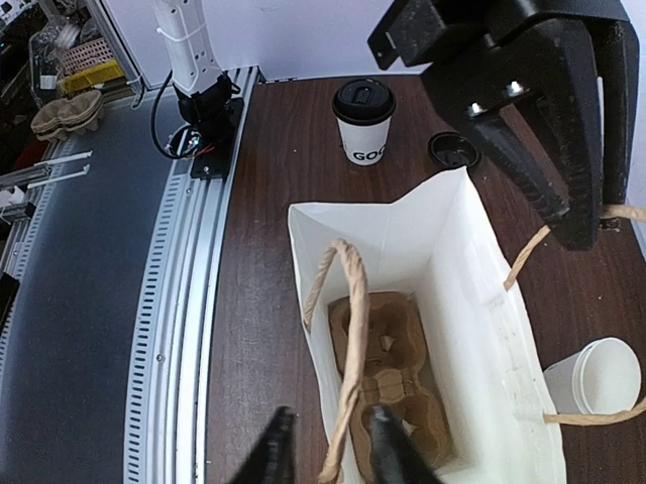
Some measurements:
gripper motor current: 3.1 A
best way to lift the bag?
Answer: By both handles, gently.
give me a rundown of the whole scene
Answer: An open white paper bag with twisted handles sits on a dark brown wooden surface, with a brown molded cup carrier inside it and a black gripper by one handle. A white paper cup with a black lid, a loose black lid and another white cup are around the bag. To the left are a metal rail, a dark grey surface and part of a white robot arm.
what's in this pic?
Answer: A black robot gripper by the handle of an open white paper bag on a dark wood surface, with paper cups nearby.
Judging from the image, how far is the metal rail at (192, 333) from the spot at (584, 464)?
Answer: 57.2 cm.
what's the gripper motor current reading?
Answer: 3.1 A
